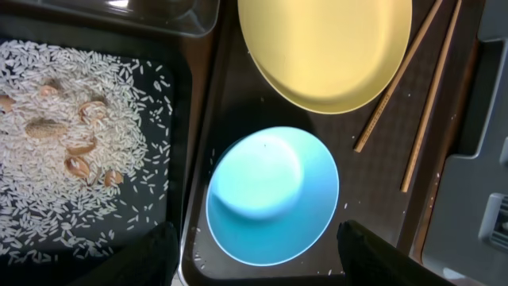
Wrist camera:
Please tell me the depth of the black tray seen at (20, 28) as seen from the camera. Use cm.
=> ~17.1 cm
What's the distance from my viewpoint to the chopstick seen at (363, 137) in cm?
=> ~28.9 cm
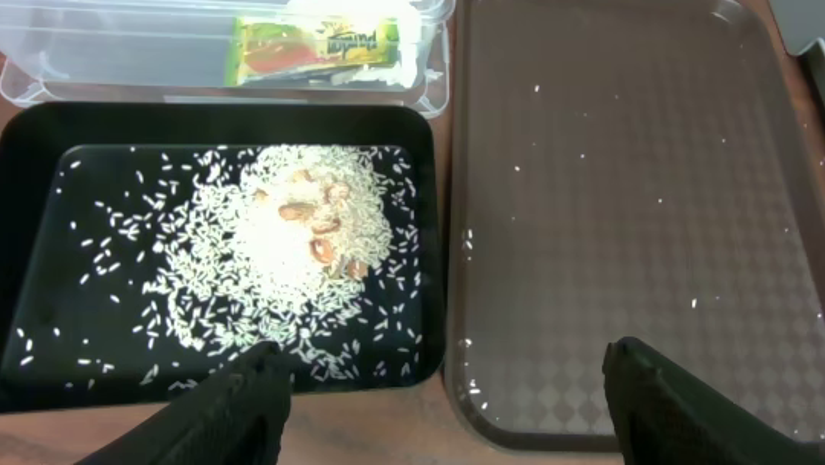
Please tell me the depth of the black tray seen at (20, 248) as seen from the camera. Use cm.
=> ~30.7 cm
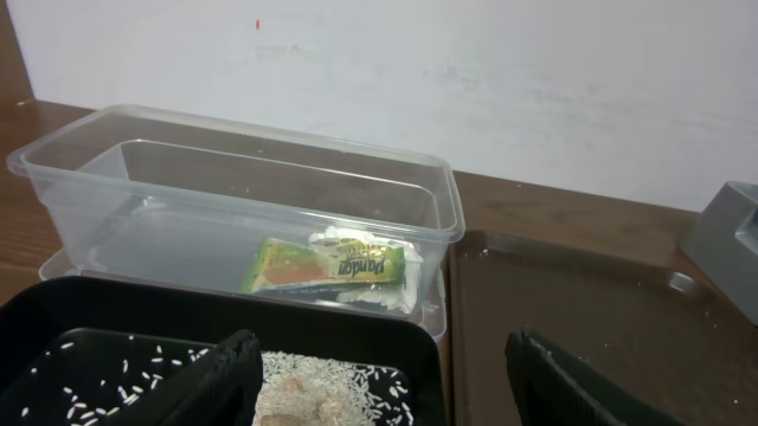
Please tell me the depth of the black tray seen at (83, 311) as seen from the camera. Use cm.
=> ~26.5 cm
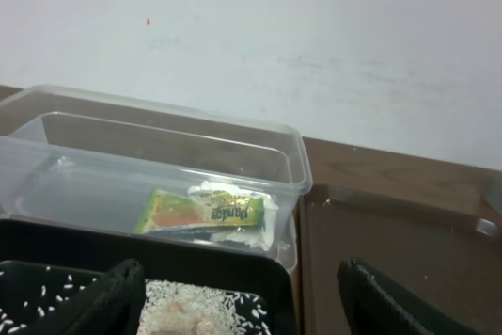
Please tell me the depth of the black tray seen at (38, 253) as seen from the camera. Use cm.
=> ~26.9 cm
